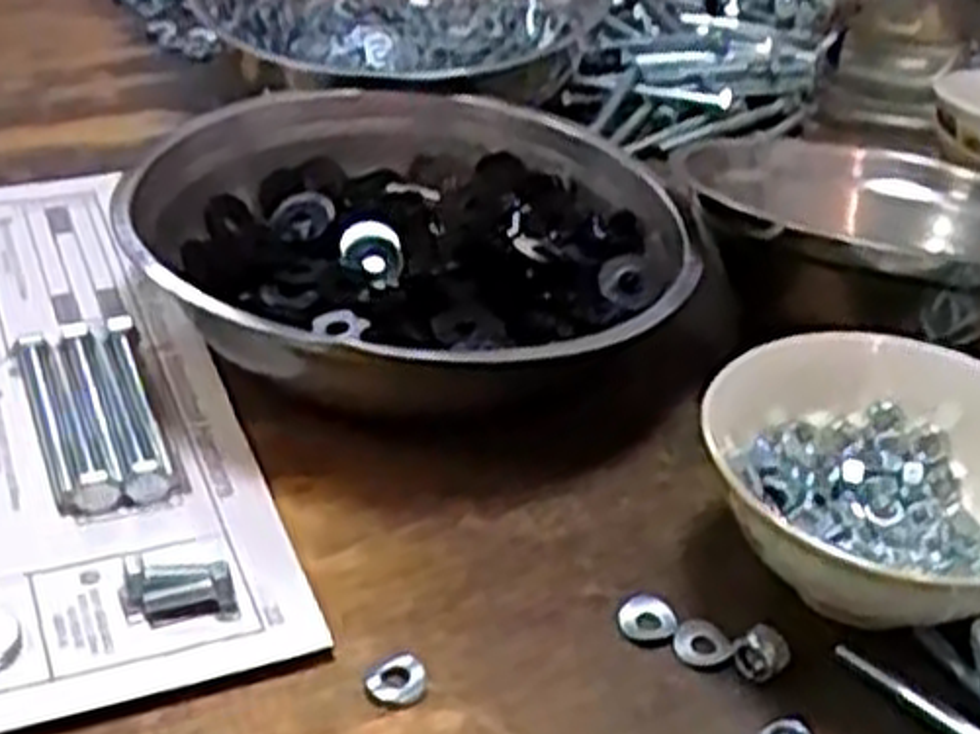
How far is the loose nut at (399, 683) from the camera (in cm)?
48.3
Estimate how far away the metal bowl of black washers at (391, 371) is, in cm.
65.5
